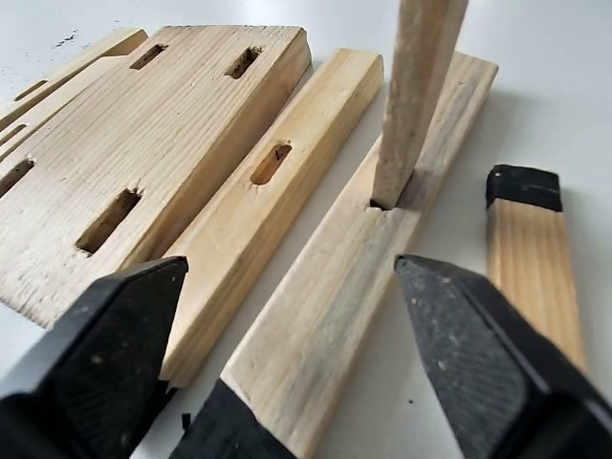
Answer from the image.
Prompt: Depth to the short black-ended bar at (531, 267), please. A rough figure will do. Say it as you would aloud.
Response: Eleven centimetres

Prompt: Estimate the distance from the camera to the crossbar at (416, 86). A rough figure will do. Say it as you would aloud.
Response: Nine centimetres

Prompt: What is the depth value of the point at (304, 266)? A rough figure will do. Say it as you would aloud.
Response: Twelve centimetres

